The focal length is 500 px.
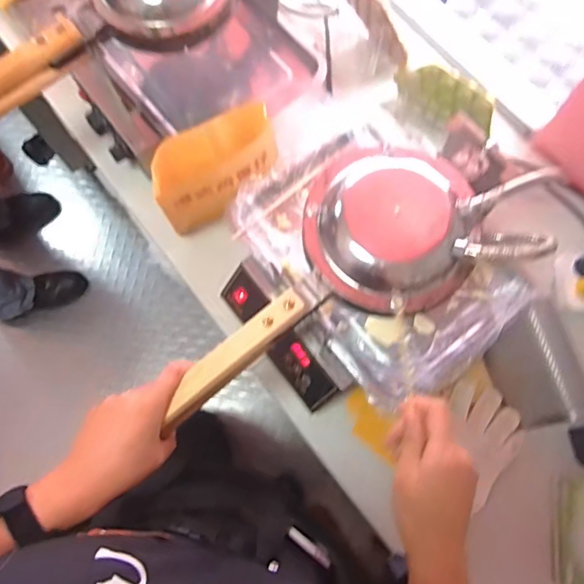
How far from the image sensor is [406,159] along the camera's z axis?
0.56m

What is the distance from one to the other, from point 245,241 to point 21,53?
35.1 cm

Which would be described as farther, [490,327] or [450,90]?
[450,90]

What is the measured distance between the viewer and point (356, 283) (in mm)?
535

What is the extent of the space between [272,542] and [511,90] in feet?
3.10

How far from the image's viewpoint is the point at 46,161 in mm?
1721

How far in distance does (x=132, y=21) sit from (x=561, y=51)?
200.0 centimetres

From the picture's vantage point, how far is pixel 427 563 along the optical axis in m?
0.39

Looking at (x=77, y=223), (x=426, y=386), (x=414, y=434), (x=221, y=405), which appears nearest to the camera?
(x=414, y=434)

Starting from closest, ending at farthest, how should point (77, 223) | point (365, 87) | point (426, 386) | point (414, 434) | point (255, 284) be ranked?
point (414, 434) → point (426, 386) → point (255, 284) → point (365, 87) → point (77, 223)

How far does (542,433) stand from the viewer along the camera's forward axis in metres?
0.72

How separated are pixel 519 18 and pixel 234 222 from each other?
6.844 ft

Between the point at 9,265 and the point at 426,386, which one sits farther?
the point at 9,265

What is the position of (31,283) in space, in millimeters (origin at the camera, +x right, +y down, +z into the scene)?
(-747, -25, 1444)

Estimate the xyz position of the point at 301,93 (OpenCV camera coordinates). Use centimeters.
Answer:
(1.4, -29.5, 74.9)

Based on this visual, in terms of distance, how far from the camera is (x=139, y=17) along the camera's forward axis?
2.116 feet

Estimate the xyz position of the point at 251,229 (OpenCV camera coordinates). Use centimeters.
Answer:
(-5.4, -8.4, 67.8)

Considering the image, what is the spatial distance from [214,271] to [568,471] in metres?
0.58

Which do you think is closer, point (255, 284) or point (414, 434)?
point (414, 434)

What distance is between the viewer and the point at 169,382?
491 mm

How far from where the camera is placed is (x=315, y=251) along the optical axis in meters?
0.55

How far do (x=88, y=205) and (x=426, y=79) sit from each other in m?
1.25

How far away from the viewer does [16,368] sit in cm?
154.6
